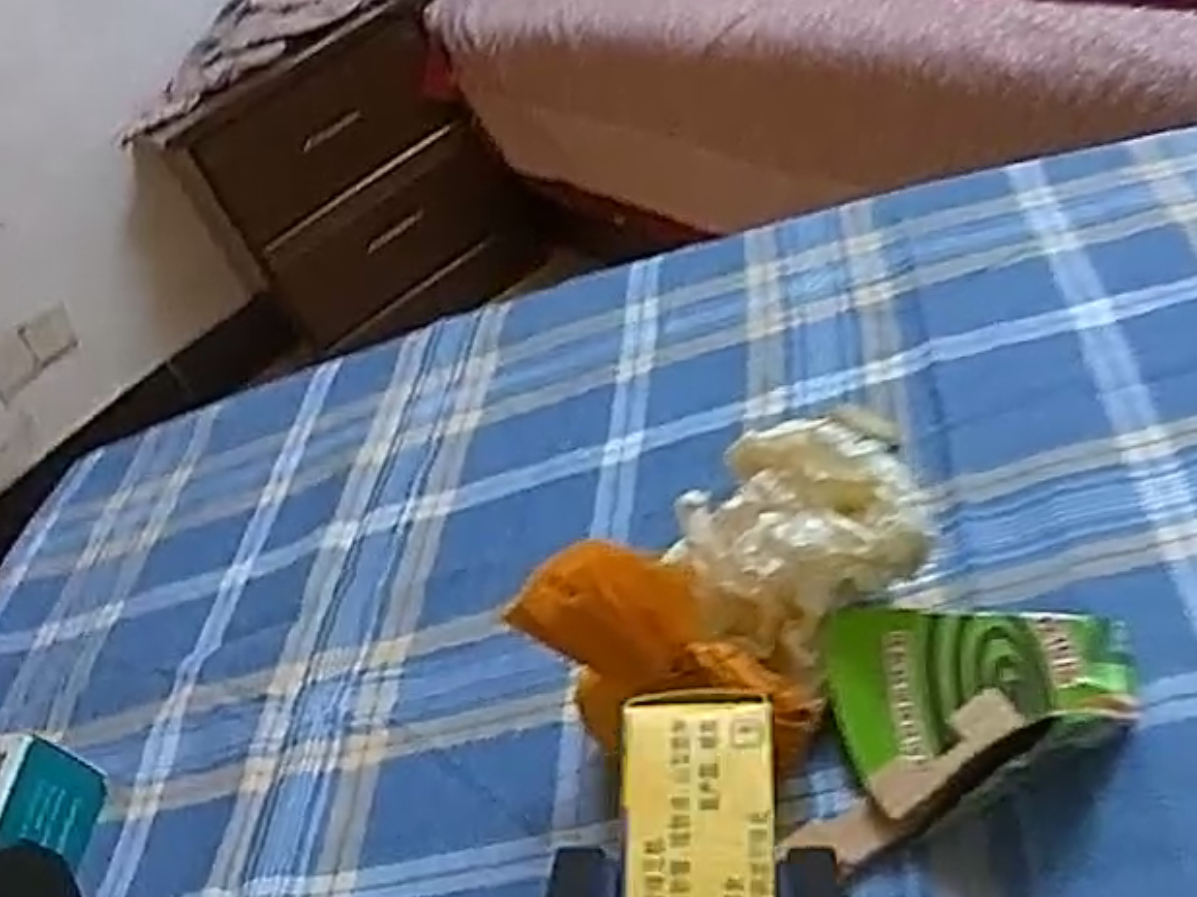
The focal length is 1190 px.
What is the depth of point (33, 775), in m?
0.180
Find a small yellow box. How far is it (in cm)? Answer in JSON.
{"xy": [698, 886], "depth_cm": 12.2}
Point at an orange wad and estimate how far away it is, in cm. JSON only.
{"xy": [636, 624], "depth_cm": 23.9}
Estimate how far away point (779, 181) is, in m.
1.172
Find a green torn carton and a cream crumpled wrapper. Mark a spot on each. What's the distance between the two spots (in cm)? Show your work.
Green torn carton: pixel (975, 692), depth ≈ 24.8 cm
Cream crumpled wrapper: pixel (810, 527), depth ≈ 25.1 cm
Gap across the image ≈ 5.0 cm
Depth gap = 25.1 - 24.8 = 0.3 cm
Distance = √(gap across the image² + depth gap²) = √(5.0² + 0.3²) = 5.0 cm
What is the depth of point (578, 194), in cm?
162.3
